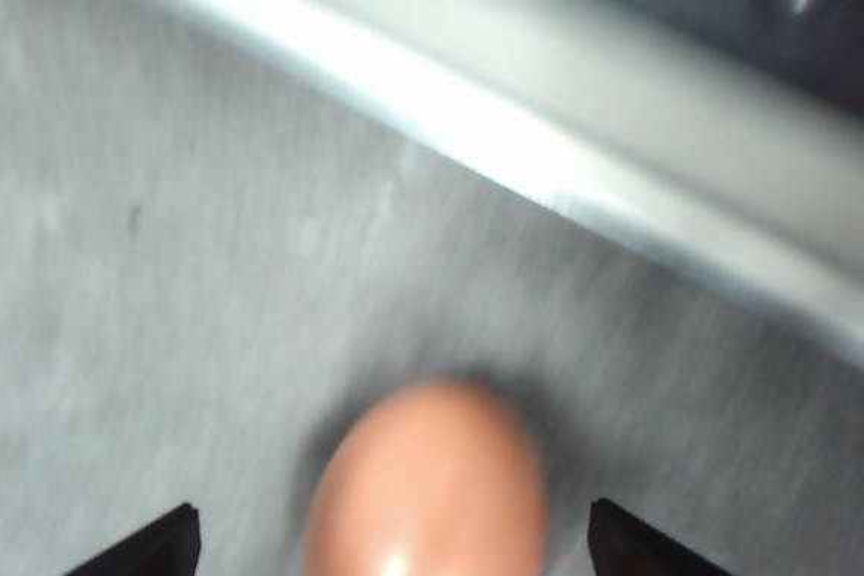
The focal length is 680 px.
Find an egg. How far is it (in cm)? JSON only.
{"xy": [427, 528], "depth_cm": 11.2}
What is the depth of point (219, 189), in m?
0.162
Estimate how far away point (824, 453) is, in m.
0.141
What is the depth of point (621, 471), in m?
0.144
